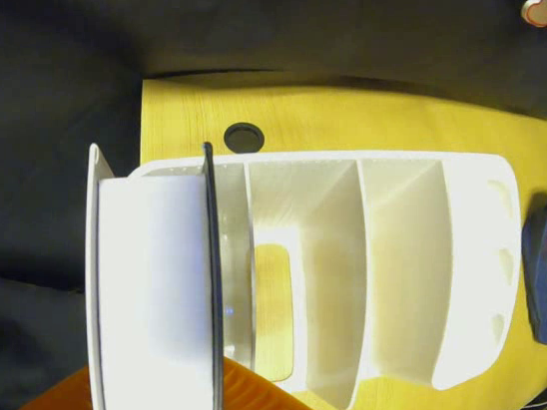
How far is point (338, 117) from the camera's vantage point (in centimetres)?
44.4

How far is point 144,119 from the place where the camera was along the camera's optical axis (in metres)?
0.385

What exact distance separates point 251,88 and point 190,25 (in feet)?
0.620

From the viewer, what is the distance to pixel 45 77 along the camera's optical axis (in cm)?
23.9

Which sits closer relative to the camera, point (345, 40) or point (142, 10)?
point (142, 10)

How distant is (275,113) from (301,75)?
10.0 cm

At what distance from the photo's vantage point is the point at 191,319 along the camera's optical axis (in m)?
0.088

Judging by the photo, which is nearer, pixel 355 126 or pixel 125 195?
pixel 125 195

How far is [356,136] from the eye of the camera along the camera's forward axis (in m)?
0.440

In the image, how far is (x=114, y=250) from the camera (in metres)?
0.087

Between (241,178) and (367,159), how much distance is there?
8.9cm

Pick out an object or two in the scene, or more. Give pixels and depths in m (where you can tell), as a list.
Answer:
- white bookshelf (373,265)
- white book (154,334): 0.083 m

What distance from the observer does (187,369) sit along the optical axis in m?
0.082

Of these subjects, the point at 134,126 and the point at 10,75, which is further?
the point at 134,126

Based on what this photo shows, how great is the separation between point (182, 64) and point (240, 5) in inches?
4.76

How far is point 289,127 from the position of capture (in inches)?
16.63

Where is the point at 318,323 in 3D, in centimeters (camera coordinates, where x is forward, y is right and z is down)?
(31.1, 5.5, 13.5)

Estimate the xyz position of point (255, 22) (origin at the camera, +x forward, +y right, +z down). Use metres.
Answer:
(0.259, -0.001, -0.194)
